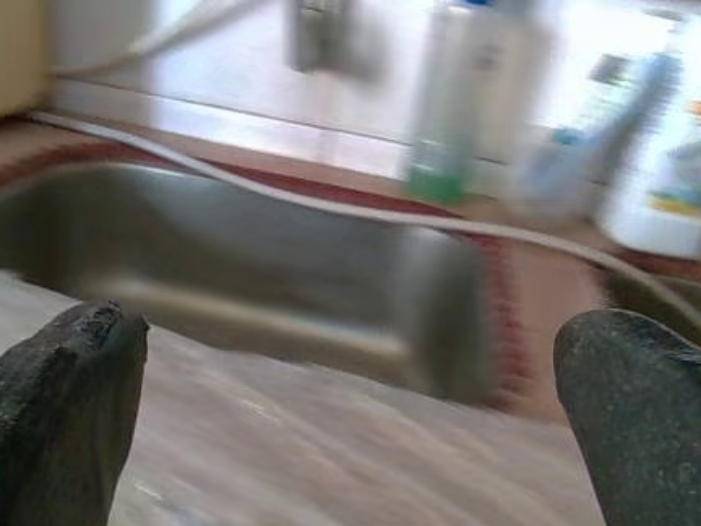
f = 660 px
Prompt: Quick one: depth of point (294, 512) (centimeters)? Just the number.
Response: 21.2

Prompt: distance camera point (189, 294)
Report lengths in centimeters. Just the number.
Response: 65.6

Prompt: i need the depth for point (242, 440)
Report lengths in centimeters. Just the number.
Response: 23.8

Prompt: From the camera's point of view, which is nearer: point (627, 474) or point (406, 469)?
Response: point (627, 474)

